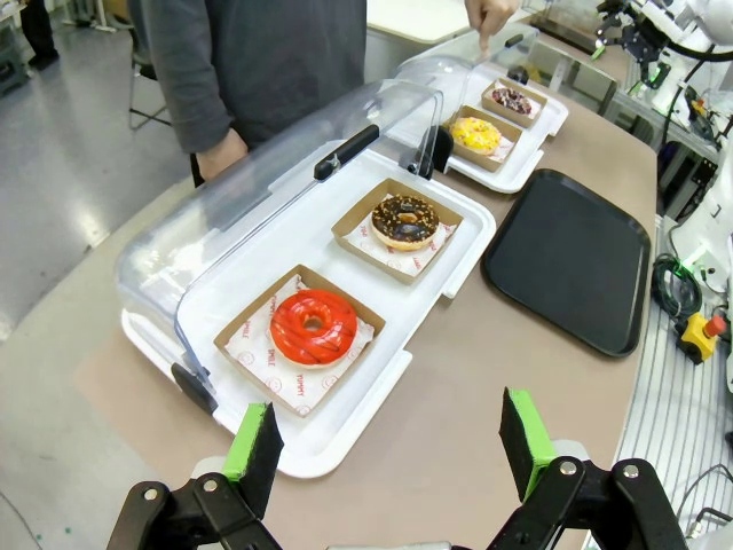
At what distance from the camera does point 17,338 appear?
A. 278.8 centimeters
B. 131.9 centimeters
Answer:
B.
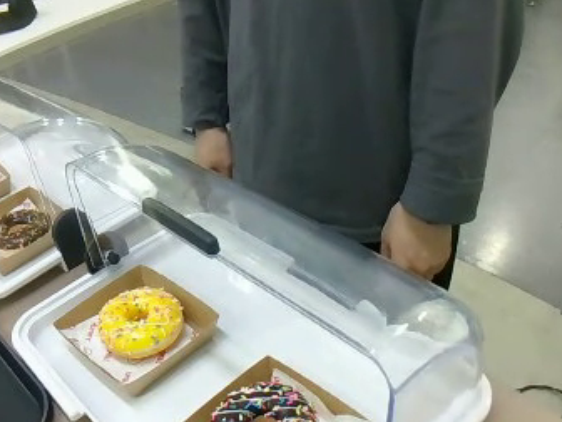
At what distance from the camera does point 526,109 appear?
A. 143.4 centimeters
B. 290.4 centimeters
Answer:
B.
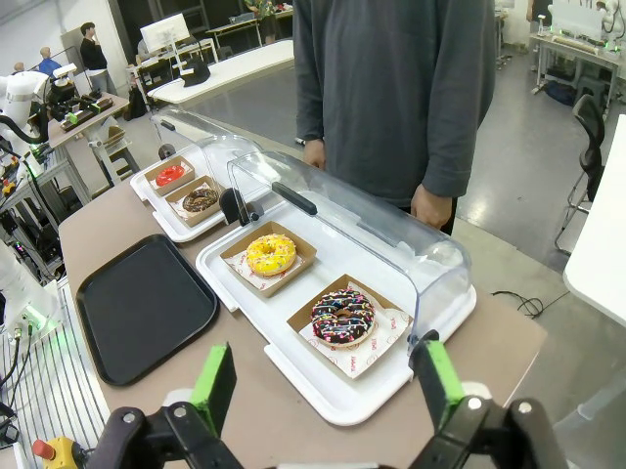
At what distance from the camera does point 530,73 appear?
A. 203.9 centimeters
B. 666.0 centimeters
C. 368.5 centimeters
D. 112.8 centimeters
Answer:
C.
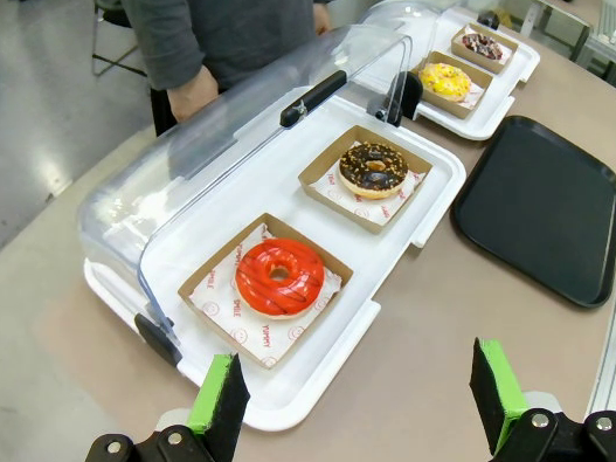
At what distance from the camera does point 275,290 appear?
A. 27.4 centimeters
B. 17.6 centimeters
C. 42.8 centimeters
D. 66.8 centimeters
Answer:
C.
